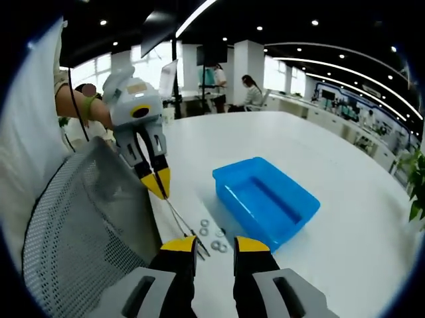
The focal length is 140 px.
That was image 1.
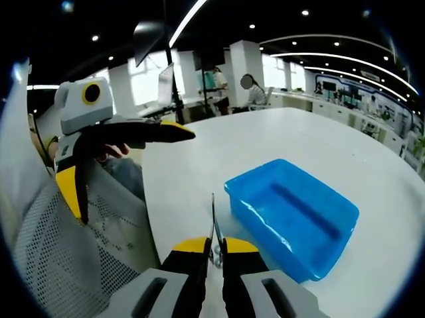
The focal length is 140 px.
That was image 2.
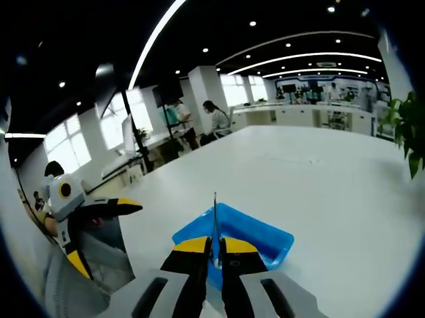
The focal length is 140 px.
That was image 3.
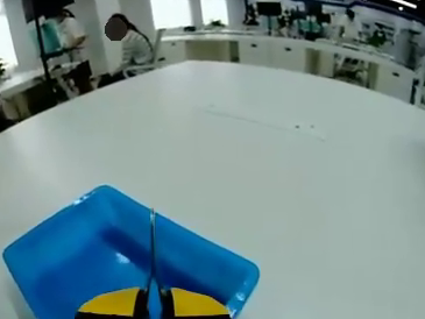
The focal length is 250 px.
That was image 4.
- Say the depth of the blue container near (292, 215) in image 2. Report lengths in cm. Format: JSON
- {"estimate_cm": 18.2}
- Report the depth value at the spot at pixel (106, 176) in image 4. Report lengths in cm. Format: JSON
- {"estimate_cm": 32.2}
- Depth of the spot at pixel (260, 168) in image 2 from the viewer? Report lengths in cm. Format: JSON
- {"estimate_cm": 21.1}
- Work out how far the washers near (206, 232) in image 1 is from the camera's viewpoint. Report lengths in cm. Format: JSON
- {"estimate_cm": 20.5}
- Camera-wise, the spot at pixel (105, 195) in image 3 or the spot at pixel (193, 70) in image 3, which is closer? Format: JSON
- {"estimate": "spot at pixel (105, 195) in image 3"}
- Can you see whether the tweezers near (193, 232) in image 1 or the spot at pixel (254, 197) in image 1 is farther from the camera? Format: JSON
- {"estimate": "spot at pixel (254, 197) in image 1"}
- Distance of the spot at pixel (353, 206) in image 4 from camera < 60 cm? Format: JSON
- {"estimate": true}
